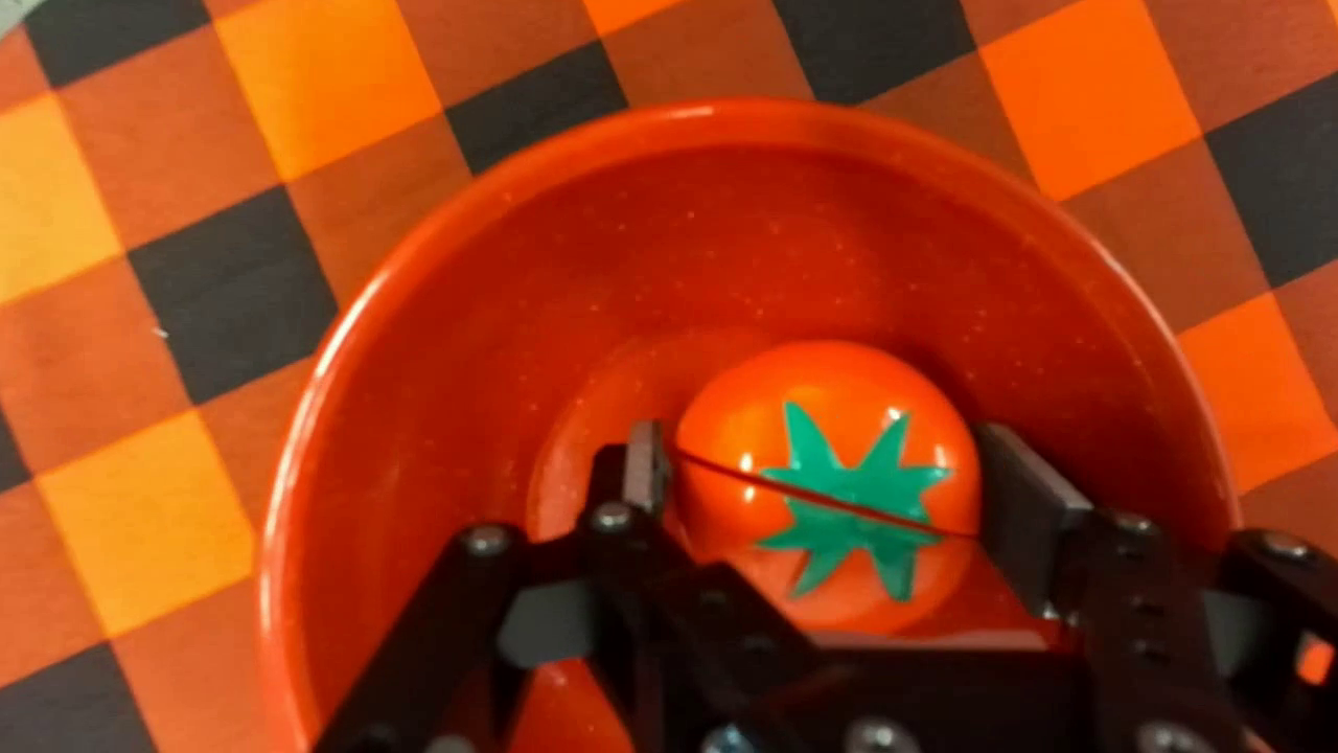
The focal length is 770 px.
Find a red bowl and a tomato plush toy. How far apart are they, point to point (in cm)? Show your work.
Red bowl: at (708, 231), depth ≈ 14.9 cm
Tomato plush toy: at (829, 469), depth ≈ 13.4 cm
Gap across the image ≈ 4.9 cm
Depth gap = 14.9 - 13.4 = 1.5 cm
Distance = √(gap across the image² + depth gap²) = √(4.9² + 1.5²) = 5.1 cm
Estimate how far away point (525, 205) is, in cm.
13.2
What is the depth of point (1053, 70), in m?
0.180
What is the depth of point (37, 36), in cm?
18.4
